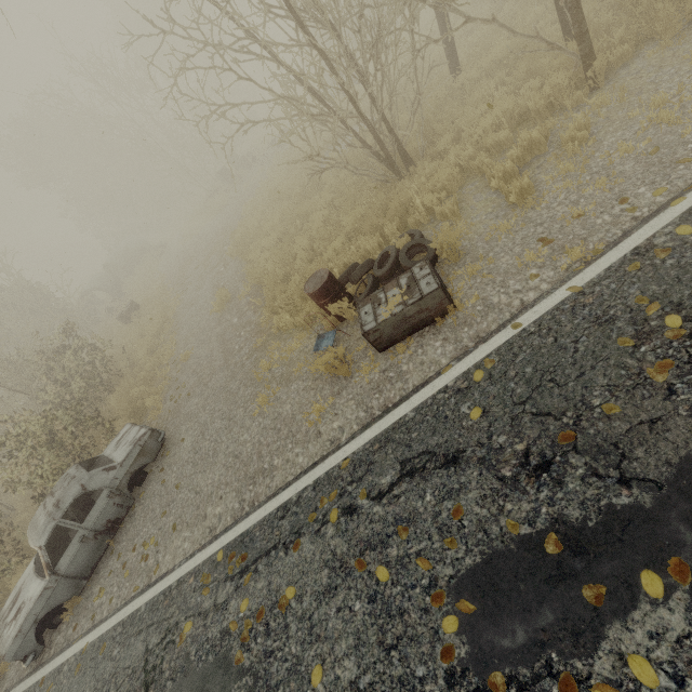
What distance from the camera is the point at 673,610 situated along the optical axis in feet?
6.87

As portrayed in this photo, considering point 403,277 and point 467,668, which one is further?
point 403,277

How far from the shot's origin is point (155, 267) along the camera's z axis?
82.0ft

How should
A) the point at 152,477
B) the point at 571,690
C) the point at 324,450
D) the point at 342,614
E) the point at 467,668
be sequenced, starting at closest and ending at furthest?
the point at 571,690 → the point at 467,668 → the point at 342,614 → the point at 324,450 → the point at 152,477

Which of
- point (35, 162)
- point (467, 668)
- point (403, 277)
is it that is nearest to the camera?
point (467, 668)

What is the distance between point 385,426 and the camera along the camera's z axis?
4.30m

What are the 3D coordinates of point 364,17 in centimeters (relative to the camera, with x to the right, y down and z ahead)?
(35, -606, 639)

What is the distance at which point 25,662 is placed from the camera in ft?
19.8

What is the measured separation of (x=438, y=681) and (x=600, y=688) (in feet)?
3.50

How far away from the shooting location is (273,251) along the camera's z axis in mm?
10164

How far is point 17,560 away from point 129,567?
4.47m

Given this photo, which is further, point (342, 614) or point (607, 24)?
point (607, 24)

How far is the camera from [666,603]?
83.6 inches

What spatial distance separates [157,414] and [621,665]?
10.4m

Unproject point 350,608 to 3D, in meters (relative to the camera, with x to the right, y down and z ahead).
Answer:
(0.05, 2.47, 3.27)

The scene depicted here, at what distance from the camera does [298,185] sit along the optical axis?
42.3 feet

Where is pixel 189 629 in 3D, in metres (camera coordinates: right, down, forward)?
(-1.94, 3.52, 4.30)

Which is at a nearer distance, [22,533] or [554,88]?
[554,88]

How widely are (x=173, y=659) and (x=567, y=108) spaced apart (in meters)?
10.0

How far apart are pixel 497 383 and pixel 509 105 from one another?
235 inches

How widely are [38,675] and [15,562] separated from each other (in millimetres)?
4120

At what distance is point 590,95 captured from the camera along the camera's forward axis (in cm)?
577

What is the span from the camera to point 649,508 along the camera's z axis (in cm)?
241
